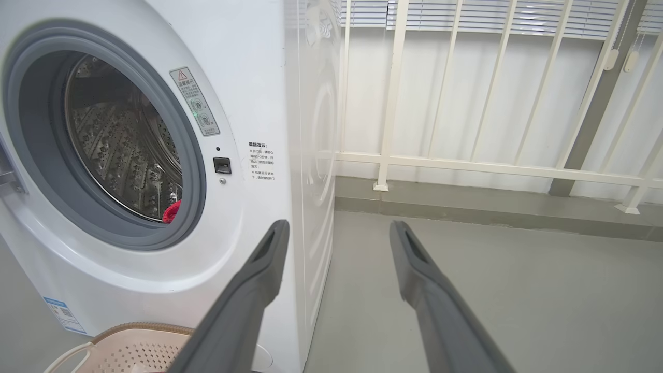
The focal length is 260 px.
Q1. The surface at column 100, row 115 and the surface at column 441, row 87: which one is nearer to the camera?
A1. The surface at column 100, row 115, by the look of it.

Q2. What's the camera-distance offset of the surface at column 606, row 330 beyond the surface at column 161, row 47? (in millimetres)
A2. Depth difference is 373 mm.

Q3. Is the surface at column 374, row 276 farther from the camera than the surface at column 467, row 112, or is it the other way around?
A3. My answer is the surface at column 467, row 112.

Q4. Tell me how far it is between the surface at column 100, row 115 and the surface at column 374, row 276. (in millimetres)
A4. About 884 mm, straight-line.

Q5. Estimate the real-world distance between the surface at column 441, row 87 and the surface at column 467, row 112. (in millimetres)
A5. Straight line: 171 mm.

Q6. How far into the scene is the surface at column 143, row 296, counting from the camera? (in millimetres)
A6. Approximately 469 mm.

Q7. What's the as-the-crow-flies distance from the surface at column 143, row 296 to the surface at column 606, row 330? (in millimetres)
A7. About 1149 mm, straight-line.

